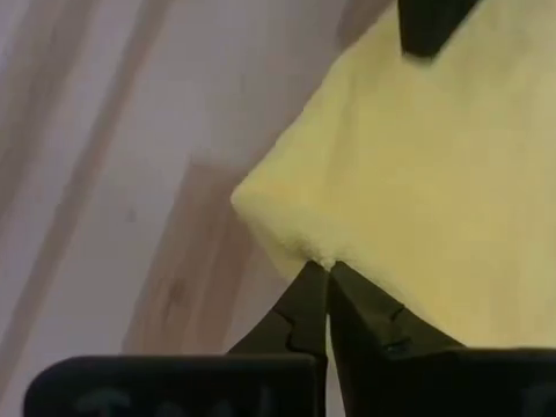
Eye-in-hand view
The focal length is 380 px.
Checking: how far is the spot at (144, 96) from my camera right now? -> 163 mm
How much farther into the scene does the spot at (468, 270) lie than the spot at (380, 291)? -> 95 mm
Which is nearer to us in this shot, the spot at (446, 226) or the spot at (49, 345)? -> the spot at (49, 345)
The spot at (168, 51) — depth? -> 166 mm
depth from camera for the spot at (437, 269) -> 176 mm
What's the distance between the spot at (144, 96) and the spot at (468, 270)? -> 169 mm
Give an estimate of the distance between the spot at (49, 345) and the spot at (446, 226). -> 179 mm
